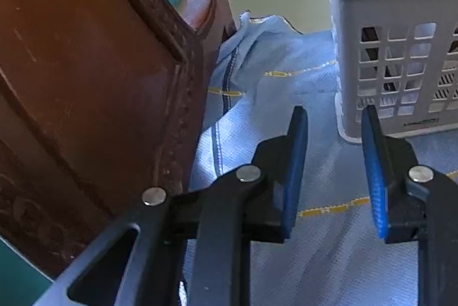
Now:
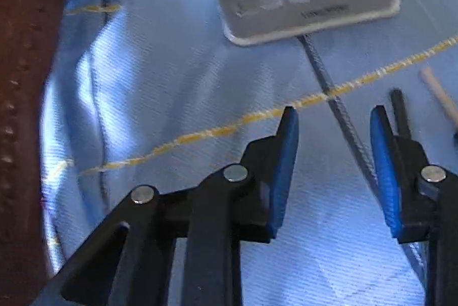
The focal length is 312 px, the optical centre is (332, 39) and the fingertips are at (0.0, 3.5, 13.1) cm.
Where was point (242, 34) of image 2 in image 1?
[355, 134]
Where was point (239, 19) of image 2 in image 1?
[356, 124]
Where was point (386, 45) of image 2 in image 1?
out of view
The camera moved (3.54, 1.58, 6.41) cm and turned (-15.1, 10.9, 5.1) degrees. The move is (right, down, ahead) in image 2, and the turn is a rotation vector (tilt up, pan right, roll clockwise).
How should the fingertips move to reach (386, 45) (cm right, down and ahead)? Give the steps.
In image 1: out of view, so can't triangulate
Estimated depth: about 22.0 cm
Right of the camera = (x - centre x) * depth / focal length = (386 - 332) * 22.0 / 312 = 3.8 cm
Down from the camera = (y - centre y) * depth / focal length = (45 - 39) * 22.0 / 312 = 0.4 cm
From the fingertips = (right, down, depth) - fingertips = (3.8, 0.4, 22.0) - (0.0, 3.5, 13.1) = (3.8, -3.1, 8.9) cm
If I closed now, would that point be between the fingertips? no
